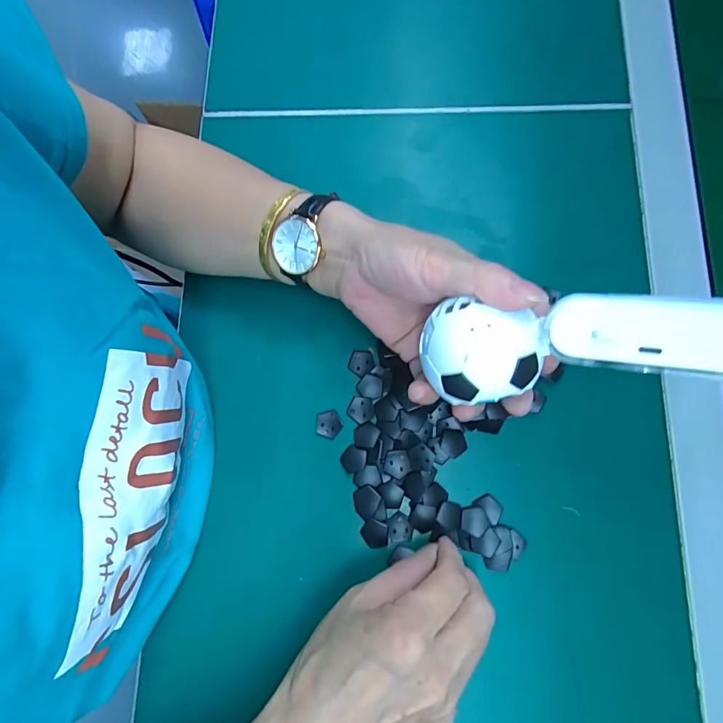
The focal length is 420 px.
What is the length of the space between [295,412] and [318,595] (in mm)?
121

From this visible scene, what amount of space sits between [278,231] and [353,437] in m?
0.144

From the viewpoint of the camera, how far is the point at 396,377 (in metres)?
0.295

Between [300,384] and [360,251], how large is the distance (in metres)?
0.110

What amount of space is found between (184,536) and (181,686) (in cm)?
8.8

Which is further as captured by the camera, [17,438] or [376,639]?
[376,639]

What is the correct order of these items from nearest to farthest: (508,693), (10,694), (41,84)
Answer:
(10,694)
(41,84)
(508,693)

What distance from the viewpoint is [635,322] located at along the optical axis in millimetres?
176

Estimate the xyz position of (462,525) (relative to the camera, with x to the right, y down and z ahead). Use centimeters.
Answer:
(6.7, 10.8, 27.5)

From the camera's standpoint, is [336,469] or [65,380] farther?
[336,469]

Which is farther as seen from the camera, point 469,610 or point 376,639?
point 469,610

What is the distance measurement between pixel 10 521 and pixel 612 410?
339mm

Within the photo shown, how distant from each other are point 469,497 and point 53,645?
227 millimetres

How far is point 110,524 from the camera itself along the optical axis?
0.197 meters

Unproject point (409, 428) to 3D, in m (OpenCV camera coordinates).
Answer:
(0.033, 0.046, 0.288)

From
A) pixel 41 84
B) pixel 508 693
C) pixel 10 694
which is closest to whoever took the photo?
pixel 10 694

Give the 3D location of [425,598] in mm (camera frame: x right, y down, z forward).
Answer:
(32, 120, 211)

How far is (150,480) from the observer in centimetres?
22.4

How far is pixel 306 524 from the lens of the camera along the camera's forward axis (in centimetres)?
28.6

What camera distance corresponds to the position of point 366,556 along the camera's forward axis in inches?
10.91

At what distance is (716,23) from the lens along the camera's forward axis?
72.0cm

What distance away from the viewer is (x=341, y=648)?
0.673 ft

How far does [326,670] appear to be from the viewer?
0.204 metres
